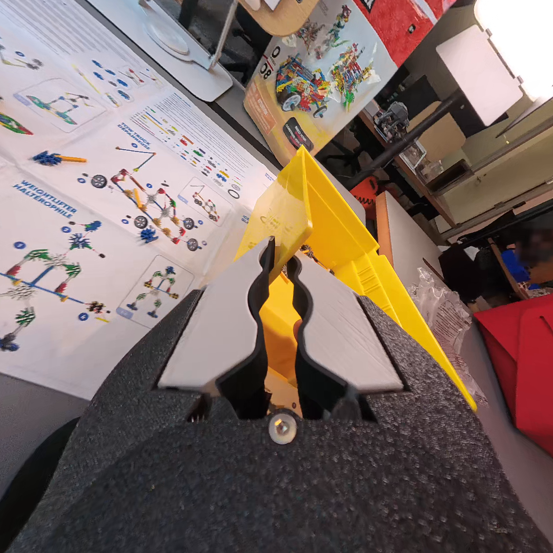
1. Order the blue connector @ <148, 234> and the yellow bin @ <338, 231> by distance to the camera: which is closest? Use a full sentence.
Of the blue connector @ <148, 234> and the yellow bin @ <338, 231>, the camera is closer to the blue connector.
2. What's the distance to the picture-covered toy box @ <319, 82> from the camera position? Tell me briefly.
The picture-covered toy box @ <319, 82> sits 16.5 inches from the camera.
3. How far off is the surface at <532, 313> from whoever took this picture? Use a full sentence.
Seen from the camera, the surface at <532, 313> lies at a depth of 22.9 inches.
